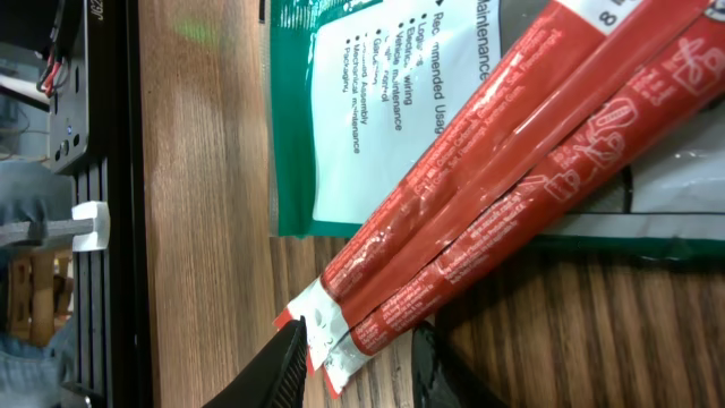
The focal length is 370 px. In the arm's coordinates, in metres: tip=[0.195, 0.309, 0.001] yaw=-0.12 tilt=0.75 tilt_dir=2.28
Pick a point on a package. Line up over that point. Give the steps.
Package: at (570, 64)
Spot straight below the gripper: (357, 337)
Offset right in the picture: about 0.050 m
Offset up in the picture: about 0.057 m
Picture right, in the arm's axes = (cos(yaw), sin(yaw)) = (cos(-0.12), sin(-0.12)) = (0.993, -0.120)
Picture up, in the arm's axes = (-sin(yaw), cos(yaw)) = (0.120, 0.993)
Move = offset right * picture right + offset up * picture up = 0.050 * (0.993, -0.120) + 0.057 * (0.120, 0.993) = (0.056, 0.051) m
New position = tip + move = (0.195, 0.309) + (0.056, 0.051) = (0.251, 0.360) m
Length of the move = sqrt(0.056^2 + 0.051^2) = 0.076 m
Already lined up (within 0.02 m)? 0.076 >= 0.02, so no
